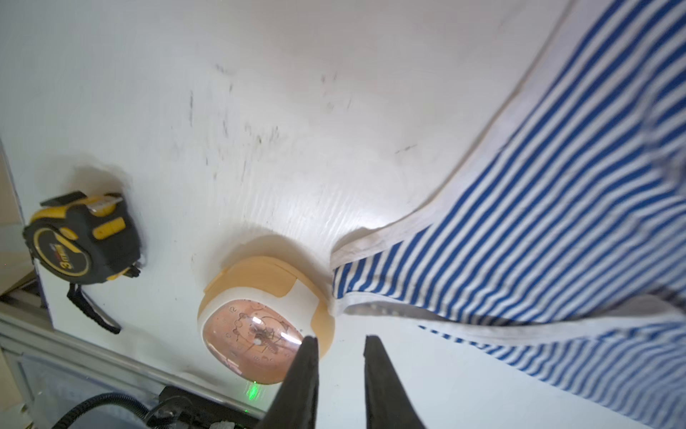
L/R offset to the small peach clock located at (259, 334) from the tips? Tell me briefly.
About 2.3 inches to the left, I think.
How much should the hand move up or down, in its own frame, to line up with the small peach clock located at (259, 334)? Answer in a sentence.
Shift 2.6 inches down.
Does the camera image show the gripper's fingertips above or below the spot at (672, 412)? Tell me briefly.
The gripper's fingertips appear above the spot at (672, 412) in the camera image.
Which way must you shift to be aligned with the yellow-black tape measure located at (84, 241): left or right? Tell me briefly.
From what I can see, left.
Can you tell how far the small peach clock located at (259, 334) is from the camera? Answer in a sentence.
I'd estimate 7.0 inches.
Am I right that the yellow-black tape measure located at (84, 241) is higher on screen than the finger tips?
Yes.
